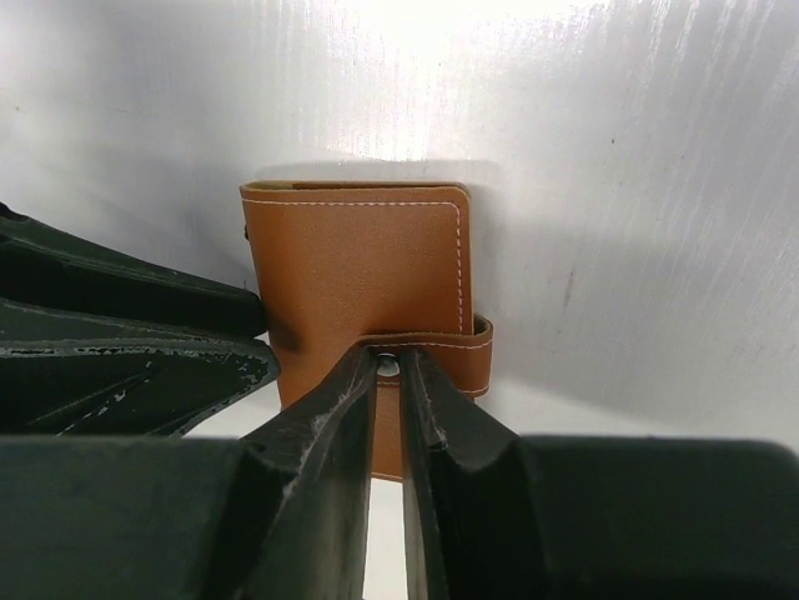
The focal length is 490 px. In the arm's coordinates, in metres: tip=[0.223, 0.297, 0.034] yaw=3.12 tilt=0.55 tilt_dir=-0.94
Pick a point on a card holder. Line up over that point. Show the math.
Card holder: pixel (365, 263)
Where the gripper would land: (404, 340)
Offset right in the image ≈ -0.013 m
Offset up in the image ≈ 0.026 m
Image right, in the arm's axes = (cos(yaw), sin(yaw)) = (cos(3.12), sin(3.12)) = (-1.000, 0.022)
Image up, in the arm's axes = (-sin(yaw), cos(yaw)) = (-0.022, -1.000)
Move = offset right * image right + offset up * image up = -0.013 * (-1.000, 0.022) + 0.026 * (-0.022, -1.000) = (0.012, -0.026) m
Goal = tip + move = (0.223, 0.297) + (0.012, -0.026) = (0.235, 0.271) m
Length of the move = sqrt(0.012^2 + (-0.026)^2) = 0.029 m
Lined up to begin with (within 0.02 m)? 0.029 >= 0.02, so no
